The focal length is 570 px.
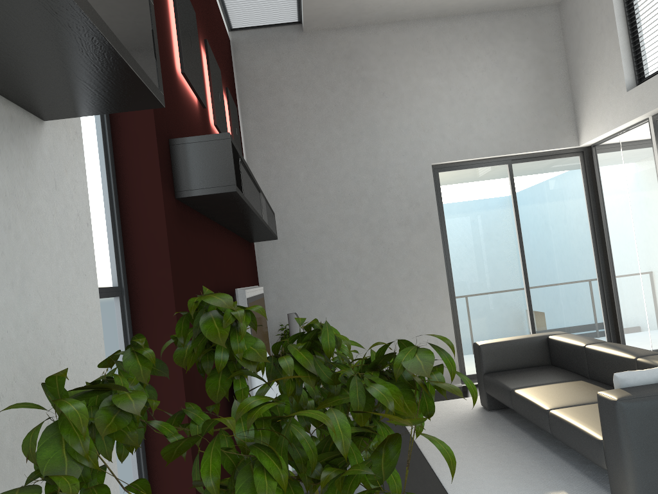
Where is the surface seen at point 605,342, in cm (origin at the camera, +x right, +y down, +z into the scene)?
(234, 81, 482)

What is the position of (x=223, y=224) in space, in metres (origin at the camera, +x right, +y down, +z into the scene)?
(-0.79, -0.17, 4.26)

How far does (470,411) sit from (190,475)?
374cm

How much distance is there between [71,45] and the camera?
1041mm

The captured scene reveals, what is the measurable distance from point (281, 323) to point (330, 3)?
369cm

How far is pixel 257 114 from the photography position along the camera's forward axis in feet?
22.7

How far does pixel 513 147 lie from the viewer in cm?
699

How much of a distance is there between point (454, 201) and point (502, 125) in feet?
3.58

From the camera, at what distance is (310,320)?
6.79 meters

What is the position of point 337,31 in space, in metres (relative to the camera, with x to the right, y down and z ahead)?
(0.10, -2.64, 7.00)

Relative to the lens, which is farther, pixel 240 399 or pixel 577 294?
pixel 577 294

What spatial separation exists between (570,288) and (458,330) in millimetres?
1497

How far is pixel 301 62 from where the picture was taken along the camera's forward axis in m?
6.96

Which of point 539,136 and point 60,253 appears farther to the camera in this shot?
point 539,136

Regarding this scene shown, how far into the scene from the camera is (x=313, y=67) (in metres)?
6.96

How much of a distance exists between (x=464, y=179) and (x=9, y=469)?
256 inches

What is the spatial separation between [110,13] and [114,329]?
1.57 metres

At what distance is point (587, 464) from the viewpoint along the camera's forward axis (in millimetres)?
3898

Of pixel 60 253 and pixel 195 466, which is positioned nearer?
pixel 195 466

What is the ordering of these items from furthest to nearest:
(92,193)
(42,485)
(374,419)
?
(92,193) → (42,485) → (374,419)

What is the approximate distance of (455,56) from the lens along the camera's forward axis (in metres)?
7.03

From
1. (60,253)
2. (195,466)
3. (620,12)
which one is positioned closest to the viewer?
(195,466)

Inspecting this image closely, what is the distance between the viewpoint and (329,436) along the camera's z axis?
0.65 metres
